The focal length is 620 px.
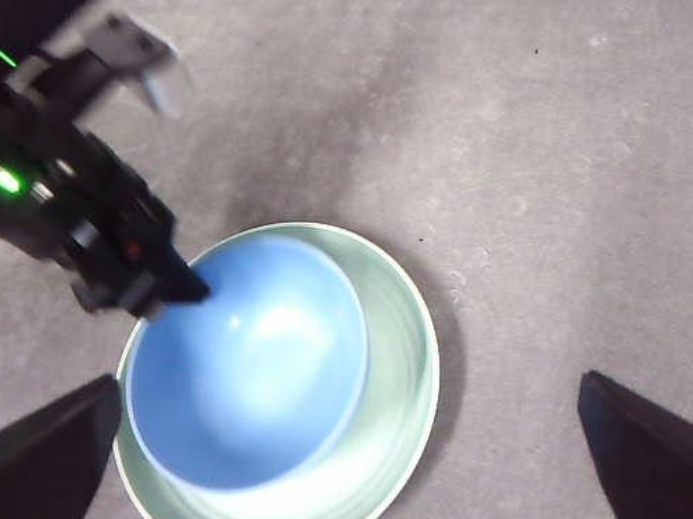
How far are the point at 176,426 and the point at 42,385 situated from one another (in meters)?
0.138

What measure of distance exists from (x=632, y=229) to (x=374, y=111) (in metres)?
0.197

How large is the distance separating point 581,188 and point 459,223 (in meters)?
0.078

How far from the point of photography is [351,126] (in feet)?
1.515

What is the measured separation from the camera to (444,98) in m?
0.450

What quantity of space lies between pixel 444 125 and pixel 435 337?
0.515 feet

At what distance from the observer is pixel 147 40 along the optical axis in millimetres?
263

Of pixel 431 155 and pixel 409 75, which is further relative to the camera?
pixel 409 75

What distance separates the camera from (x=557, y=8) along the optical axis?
45.7cm

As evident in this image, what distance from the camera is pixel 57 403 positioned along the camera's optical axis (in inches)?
4.28

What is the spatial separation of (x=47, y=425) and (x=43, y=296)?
40.7 centimetres

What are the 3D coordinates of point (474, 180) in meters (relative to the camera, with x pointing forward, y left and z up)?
(0.414, -0.085, 0.053)

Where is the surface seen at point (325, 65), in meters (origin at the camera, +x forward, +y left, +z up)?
(0.496, 0.017, 0.155)

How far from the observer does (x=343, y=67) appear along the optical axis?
0.490m

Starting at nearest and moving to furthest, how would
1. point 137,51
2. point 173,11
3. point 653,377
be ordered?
point 137,51 < point 653,377 < point 173,11

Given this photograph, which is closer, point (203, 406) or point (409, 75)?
point (203, 406)

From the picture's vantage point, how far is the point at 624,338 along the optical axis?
13.61 inches

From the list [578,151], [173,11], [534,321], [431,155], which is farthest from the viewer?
[173,11]

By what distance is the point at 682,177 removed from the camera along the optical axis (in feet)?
1.234

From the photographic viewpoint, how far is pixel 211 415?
371 mm

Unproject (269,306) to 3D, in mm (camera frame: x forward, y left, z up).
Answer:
(393, 48, -30)

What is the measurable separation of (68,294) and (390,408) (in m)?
0.256
